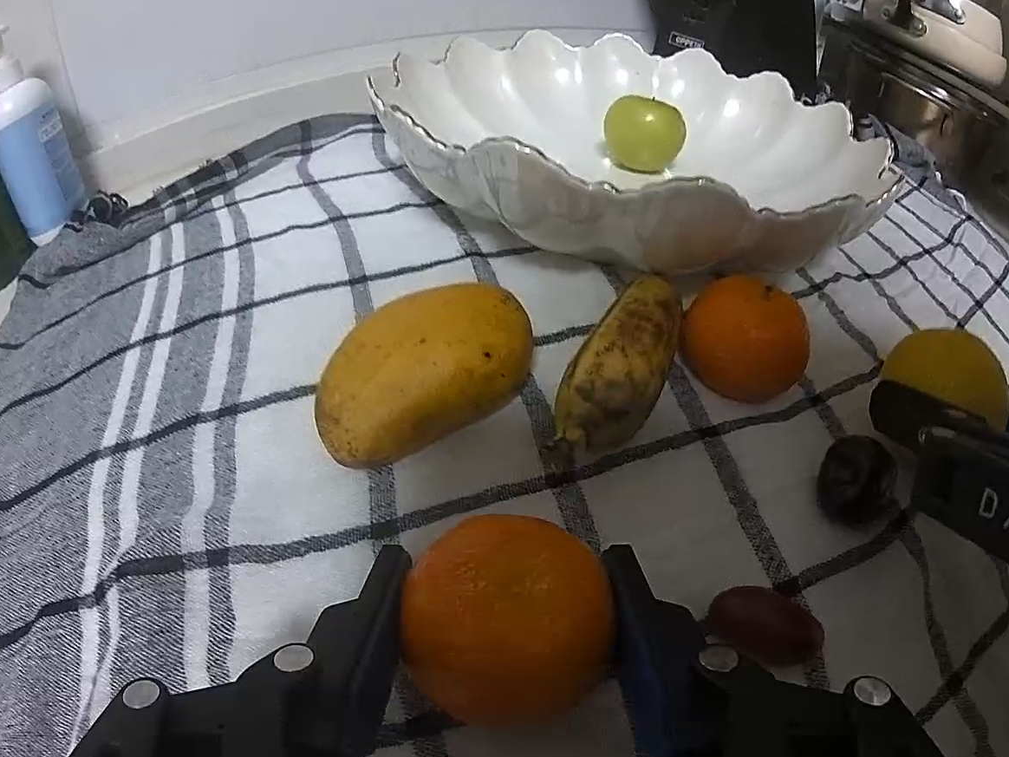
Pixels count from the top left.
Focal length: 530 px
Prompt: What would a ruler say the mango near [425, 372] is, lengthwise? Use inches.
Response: 2.9 inches

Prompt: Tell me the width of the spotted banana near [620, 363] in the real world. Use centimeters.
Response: 2.8 centimeters

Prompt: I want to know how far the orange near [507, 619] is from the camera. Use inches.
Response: 3.6 inches

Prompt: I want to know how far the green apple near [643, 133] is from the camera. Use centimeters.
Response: 26.2 centimeters

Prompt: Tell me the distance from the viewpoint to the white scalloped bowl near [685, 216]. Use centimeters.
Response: 15.8 centimeters

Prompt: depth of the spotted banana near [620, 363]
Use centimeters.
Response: 15.8 centimeters

